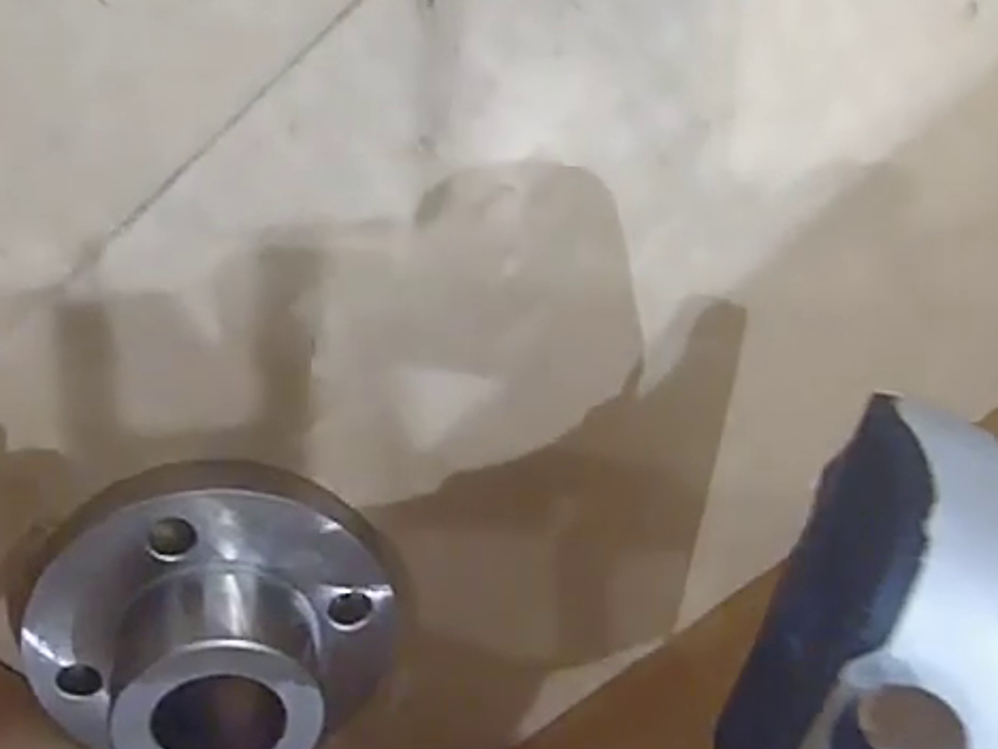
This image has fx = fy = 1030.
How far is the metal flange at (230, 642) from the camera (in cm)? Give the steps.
Actual size: about 5.5 cm
Edges: (95, 498), (321, 739)
Size in pixels = sqrt((321 - 95)^2 + (739 - 498)^2) = 330 px
Distance = focal length * actual size / size in pixels = 1030 * 5.5 / 330 = 17.2 cm
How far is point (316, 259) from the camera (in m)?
0.150
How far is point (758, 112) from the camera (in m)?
0.145
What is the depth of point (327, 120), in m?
0.140
